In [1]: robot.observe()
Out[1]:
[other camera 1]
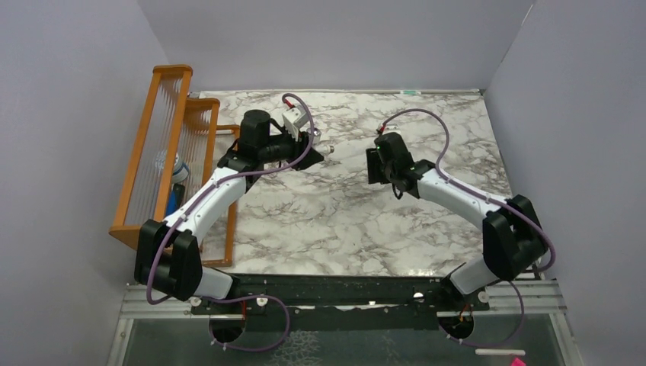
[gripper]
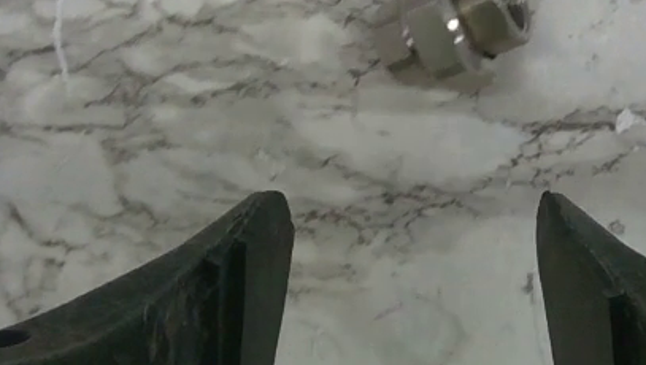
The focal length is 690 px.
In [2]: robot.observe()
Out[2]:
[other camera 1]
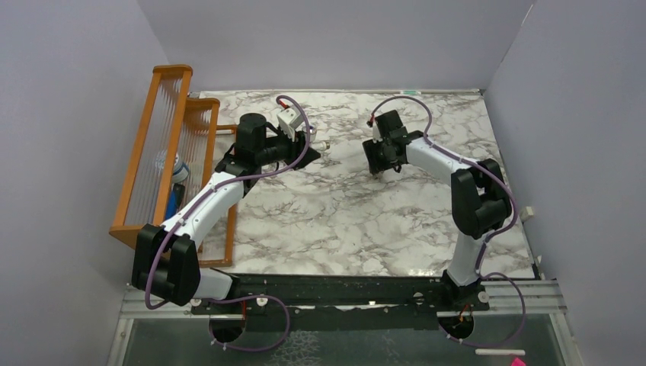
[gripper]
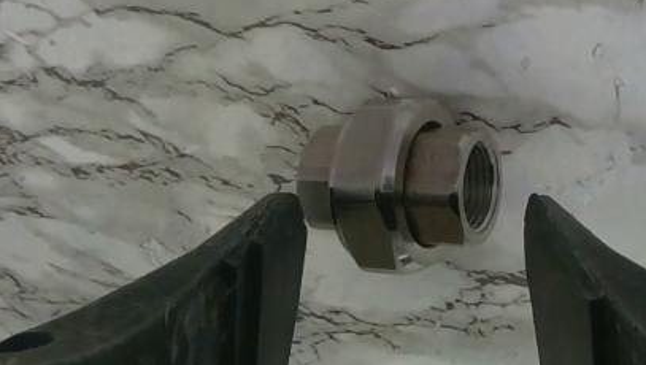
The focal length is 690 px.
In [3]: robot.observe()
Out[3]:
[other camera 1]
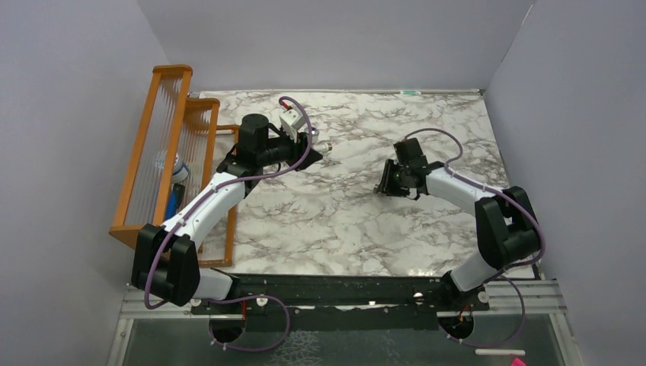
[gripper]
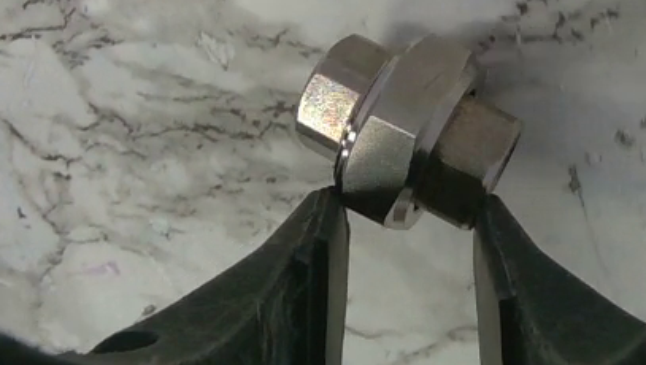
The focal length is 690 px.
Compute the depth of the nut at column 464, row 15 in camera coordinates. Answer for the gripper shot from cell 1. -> Around 7.3 inches.
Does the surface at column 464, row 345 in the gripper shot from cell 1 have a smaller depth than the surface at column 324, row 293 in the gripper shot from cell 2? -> No.
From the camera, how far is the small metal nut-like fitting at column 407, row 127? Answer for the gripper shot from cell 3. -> Around 5.0 inches.
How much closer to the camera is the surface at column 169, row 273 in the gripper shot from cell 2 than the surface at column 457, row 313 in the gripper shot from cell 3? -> 3.4 inches.
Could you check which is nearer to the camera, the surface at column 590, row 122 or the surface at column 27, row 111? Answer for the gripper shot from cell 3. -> The surface at column 590, row 122.
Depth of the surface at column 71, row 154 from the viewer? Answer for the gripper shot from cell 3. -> Around 9.2 inches.
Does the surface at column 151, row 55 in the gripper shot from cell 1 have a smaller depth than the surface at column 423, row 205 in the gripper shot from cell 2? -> No.
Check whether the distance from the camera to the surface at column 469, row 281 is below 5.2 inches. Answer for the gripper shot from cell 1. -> No.
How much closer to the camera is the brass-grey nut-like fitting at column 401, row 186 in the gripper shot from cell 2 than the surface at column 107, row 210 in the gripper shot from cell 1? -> 4.2 inches.
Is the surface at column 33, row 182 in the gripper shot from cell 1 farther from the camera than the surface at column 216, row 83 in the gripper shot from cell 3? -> Yes.
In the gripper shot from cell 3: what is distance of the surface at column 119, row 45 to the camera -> Around 8.0 inches.
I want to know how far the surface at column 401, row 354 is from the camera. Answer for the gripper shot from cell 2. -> Around 8.3 inches.
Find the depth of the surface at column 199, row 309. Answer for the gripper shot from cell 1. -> Around 3.9 inches.
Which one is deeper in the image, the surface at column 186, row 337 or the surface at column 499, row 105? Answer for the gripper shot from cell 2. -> The surface at column 499, row 105.
